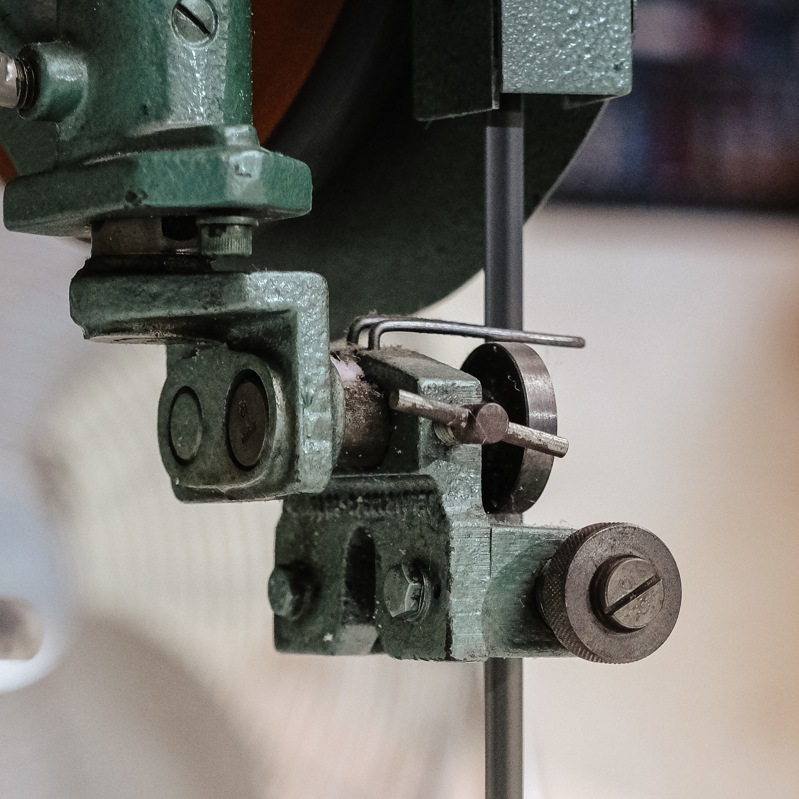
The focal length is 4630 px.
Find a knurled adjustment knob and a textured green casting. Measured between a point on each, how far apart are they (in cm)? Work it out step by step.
Knurled adjustment knob: at (610, 593), depth: about 92.2 cm
Textured green casting: at (412, 540), depth: about 92.9 cm
Gap across the image: about 4.1 cm
Depth gap = 92.9 - 92.2 = 0.7 cm
Straight-line distance = sqrt(gap across the image^2 + depth gap^2) = sqrt(4.1^2 + 0.7^2) = 4.2 cm
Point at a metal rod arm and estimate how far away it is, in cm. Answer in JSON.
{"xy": [454, 327], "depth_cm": 94.3}
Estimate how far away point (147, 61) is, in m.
0.89
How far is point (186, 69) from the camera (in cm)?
89.6
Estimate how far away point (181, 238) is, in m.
0.91
